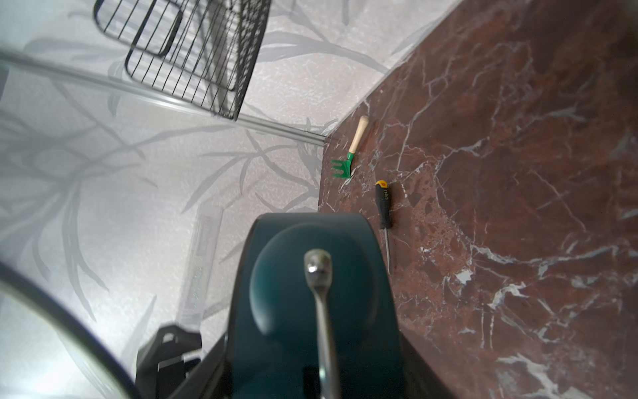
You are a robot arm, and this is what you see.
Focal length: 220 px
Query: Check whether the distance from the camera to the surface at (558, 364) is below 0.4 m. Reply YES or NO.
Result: YES
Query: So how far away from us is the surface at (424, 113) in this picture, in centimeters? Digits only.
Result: 37.2
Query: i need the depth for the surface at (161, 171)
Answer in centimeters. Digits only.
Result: 72.3
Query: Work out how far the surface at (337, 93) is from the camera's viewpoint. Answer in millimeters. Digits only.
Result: 629
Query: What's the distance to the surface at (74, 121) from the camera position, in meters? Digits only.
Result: 0.657
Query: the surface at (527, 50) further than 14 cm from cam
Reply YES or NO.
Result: YES
